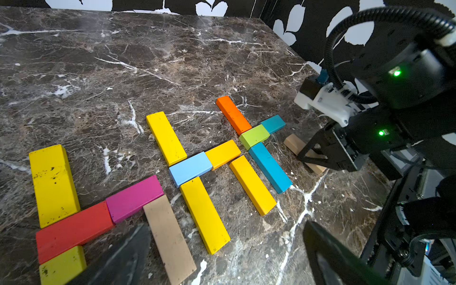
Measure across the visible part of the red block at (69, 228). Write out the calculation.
True size ~ 3.0 cm
Edge pixels: (65, 218), (78, 245)
Size in the image = sqrt((78 - 65)**2 + (245 - 218)**2) = 30 px
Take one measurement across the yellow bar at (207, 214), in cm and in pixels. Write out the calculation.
True size ~ 3.1 cm
Edge pixels: (194, 221), (216, 210)
Size in the image = sqrt((216 - 194)**2 + (221 - 210)**2) = 25 px
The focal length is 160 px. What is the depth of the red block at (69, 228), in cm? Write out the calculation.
Distance from the camera = focal length * true size / size in the image = 160 * 3.0 / 30 = 16.0 cm
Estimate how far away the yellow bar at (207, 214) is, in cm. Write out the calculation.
Distance from the camera = focal length * true size / size in the image = 160 * 3.1 / 25 = 19.8 cm
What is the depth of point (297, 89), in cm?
48.9
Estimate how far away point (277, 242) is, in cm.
23.8
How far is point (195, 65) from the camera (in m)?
0.396
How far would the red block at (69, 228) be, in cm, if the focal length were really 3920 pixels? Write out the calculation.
Distance from the camera = focal length * true size / size in the image = 3920 * 3.0 / 30 = 392.0 cm
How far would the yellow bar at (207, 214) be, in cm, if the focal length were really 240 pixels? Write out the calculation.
Distance from the camera = focal length * true size / size in the image = 240 * 3.1 / 25 = 29.8 cm
